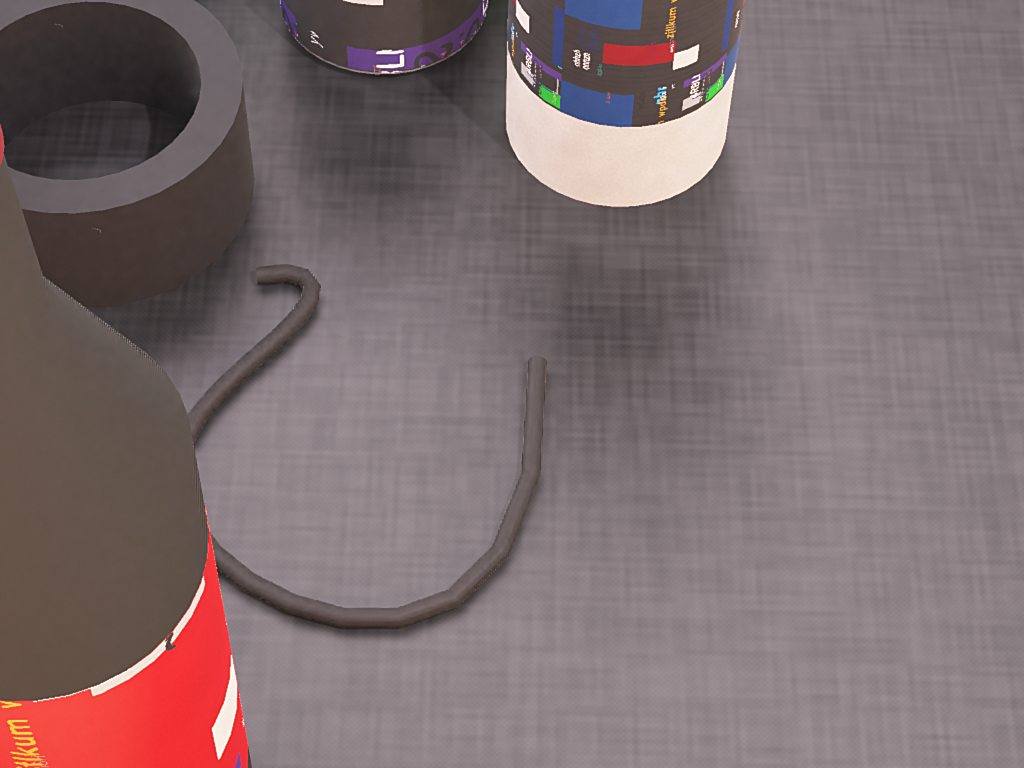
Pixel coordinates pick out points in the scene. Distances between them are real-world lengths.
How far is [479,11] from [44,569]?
387 mm

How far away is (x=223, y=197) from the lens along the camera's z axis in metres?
0.722

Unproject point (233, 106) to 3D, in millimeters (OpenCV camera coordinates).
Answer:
(-88, -88, 712)

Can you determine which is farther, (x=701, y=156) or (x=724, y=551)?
(x=701, y=156)

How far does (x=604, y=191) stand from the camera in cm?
74.8

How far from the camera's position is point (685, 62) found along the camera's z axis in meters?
0.702

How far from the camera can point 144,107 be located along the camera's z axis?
30.52 inches

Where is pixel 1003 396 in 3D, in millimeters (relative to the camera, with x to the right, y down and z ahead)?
(155, 4, 712)

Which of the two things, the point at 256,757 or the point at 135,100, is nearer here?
the point at 256,757

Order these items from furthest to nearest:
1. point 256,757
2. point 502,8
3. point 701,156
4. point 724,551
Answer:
point 502,8
point 701,156
point 724,551
point 256,757

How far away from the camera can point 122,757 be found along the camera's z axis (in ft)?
1.680

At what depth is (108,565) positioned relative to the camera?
0.453 m

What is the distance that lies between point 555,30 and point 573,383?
11.0 centimetres

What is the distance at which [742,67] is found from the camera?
79.1cm

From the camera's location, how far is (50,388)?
43.1 cm

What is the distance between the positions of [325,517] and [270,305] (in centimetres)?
8.3

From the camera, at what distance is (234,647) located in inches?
25.85

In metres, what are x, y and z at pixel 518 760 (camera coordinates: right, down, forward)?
(0.002, 0.107, 0.638)

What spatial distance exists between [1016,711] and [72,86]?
0.373 m

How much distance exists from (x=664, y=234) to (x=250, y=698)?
21.3cm

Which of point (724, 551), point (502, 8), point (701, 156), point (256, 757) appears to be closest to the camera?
point (256, 757)

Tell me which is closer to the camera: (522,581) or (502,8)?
(522,581)

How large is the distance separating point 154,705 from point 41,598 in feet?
0.208
